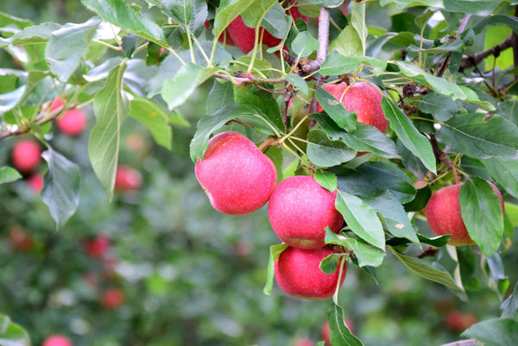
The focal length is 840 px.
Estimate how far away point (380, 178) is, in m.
0.724
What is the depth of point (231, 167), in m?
0.724
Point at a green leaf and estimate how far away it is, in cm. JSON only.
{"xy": [107, 127], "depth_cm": 86.6}
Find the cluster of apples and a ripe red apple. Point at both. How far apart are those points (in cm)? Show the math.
Cluster of apples: pixel (287, 209), depth ≈ 71.9 cm
Ripe red apple: pixel (236, 174), depth ≈ 72.4 cm
Offset across the image ≈ 5.3 cm
Depth offset = 72.4 − 71.9 = 0.5 cm
Distance = √(offset across the image² + depth offset²) = √(5.3² + 0.5²) = 5.3 cm
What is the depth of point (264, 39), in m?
0.833
